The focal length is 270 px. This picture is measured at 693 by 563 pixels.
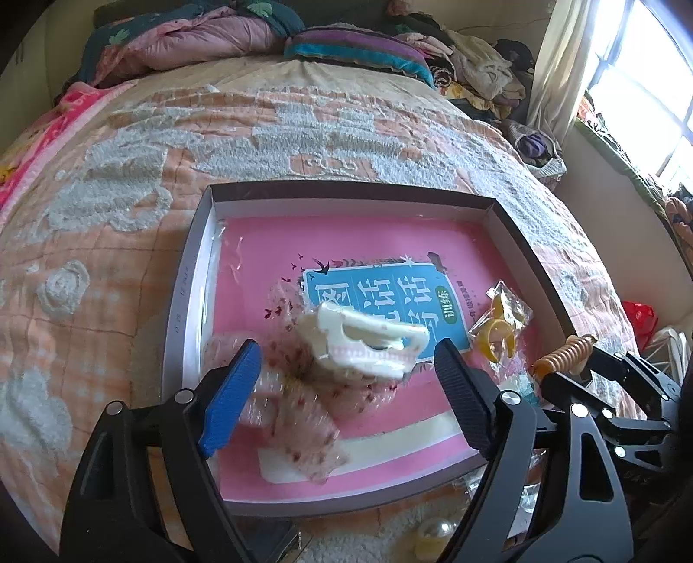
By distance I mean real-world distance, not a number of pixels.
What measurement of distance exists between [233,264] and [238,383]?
132mm

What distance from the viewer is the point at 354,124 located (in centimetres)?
39.8

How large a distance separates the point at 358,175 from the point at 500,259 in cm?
18.9

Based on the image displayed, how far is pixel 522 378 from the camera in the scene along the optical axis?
0.176 meters

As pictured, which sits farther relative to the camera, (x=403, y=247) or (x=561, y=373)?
(x=403, y=247)

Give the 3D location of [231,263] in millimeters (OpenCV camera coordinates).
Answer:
(-88, -10, 193)

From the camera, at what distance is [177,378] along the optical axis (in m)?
0.115

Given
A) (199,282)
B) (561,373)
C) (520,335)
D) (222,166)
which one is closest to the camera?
(561,373)

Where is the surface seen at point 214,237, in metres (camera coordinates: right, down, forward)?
(-0.108, -0.032, 0.200)

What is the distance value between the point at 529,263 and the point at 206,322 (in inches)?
11.48

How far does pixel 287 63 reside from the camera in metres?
0.667

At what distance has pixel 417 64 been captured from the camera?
80.0 cm

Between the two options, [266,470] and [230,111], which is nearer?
[266,470]

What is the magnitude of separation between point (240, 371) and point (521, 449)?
8.8 centimetres

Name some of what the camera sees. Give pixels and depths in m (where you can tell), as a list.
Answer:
- window (649, 99)
- floral fabric bow (299, 411): 0.108 m
- shallow dark-rimmed box (354, 189): 0.229 m

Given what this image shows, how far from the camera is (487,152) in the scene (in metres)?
0.459

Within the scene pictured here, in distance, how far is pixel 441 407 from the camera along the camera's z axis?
15.6cm

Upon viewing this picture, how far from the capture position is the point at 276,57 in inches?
29.50
